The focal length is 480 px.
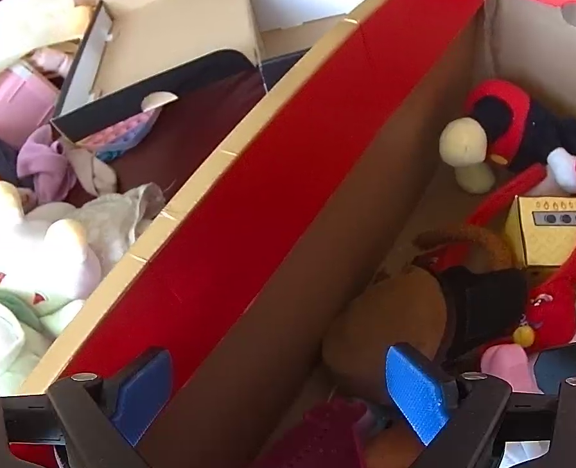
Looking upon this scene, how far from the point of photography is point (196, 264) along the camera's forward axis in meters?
0.195

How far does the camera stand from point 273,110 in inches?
8.24

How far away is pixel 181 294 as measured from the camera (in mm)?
191

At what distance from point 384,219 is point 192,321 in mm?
202

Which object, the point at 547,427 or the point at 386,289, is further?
the point at 386,289

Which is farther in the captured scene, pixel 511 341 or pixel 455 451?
pixel 511 341

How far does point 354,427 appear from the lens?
0.277 meters

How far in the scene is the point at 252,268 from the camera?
225 millimetres

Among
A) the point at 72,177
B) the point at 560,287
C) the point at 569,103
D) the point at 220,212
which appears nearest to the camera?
the point at 220,212

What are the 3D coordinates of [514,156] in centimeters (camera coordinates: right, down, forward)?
(18.7, -6.4, 35.9)

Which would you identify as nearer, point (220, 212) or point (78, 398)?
point (78, 398)

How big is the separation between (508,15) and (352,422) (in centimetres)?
36.4

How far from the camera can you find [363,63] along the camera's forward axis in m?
0.250

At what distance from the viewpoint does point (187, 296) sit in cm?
19.5

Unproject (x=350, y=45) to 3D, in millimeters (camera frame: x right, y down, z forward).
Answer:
(33, -99, 237)

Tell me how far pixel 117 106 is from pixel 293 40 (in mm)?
340

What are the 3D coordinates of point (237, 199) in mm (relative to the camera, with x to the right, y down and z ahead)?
(-21, -15, 205)

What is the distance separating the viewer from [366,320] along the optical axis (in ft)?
1.085

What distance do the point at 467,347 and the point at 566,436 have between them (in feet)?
0.757

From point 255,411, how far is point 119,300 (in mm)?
160

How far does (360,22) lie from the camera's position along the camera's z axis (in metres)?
0.238

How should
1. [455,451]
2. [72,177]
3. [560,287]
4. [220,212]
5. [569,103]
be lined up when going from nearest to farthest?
[455,451] < [220,212] < [560,287] < [569,103] < [72,177]

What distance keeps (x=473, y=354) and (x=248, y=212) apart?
180mm
